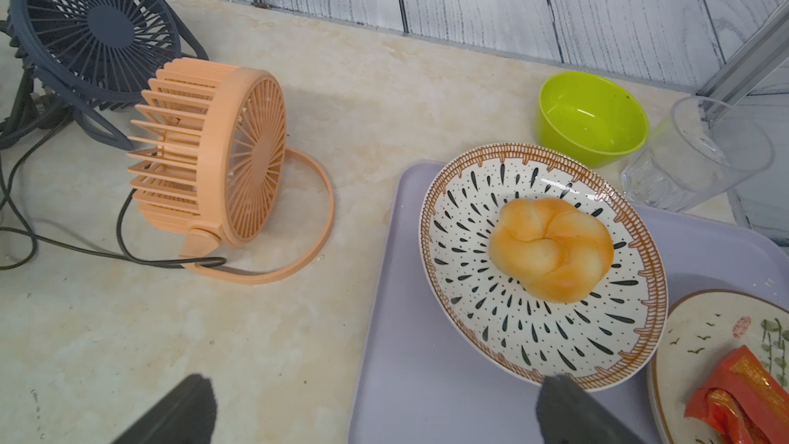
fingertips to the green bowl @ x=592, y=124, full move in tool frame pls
Right: 24.4 centimeters, down: 3.8 centimeters, forward: 32.8 centimeters.
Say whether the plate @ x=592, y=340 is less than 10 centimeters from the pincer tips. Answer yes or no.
No.
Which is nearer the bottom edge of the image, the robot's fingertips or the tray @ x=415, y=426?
The tray @ x=415, y=426.
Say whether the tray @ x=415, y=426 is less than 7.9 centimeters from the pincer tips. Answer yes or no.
No.
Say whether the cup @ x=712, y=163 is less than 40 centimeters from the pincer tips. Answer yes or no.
Yes.
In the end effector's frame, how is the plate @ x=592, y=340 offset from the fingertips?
Right: 16.4 centimeters, down: 13.5 centimeters, forward: 12.9 centimeters.
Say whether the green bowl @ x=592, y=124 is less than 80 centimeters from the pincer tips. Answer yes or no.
Yes.
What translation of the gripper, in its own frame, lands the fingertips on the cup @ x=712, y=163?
Right: 27.0 centimeters, down: 2.6 centimeters, forward: 20.0 centimeters.
